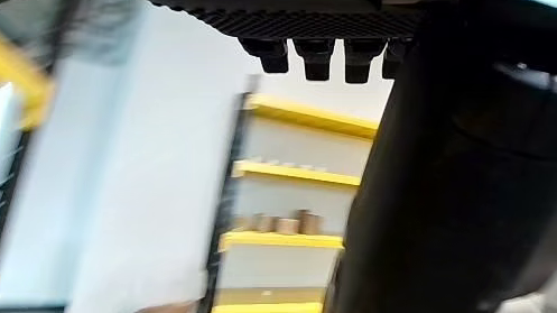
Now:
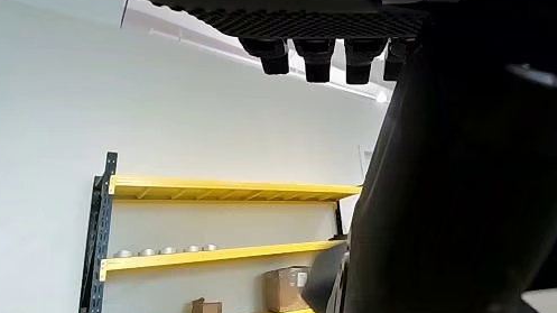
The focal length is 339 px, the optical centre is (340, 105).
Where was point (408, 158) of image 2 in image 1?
on the gripper
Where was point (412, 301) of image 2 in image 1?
on the gripper
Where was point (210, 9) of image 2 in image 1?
on the gripper
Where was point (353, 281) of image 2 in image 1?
on the gripper
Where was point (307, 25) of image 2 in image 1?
on the gripper
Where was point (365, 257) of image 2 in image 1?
on the gripper
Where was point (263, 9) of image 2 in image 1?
on the gripper
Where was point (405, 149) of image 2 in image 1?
on the gripper
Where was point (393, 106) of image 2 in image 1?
on the gripper
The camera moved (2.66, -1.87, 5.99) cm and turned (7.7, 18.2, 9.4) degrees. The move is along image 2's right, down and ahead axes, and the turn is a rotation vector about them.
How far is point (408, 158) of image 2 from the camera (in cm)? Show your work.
Same point in image 1: it moves with the camera, so can't triangulate
Estimated depth ≈ 6.5 cm
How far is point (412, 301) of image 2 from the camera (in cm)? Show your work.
Same point in image 1: it moves with the camera, so can't triangulate
Estimated depth ≈ 7.3 cm
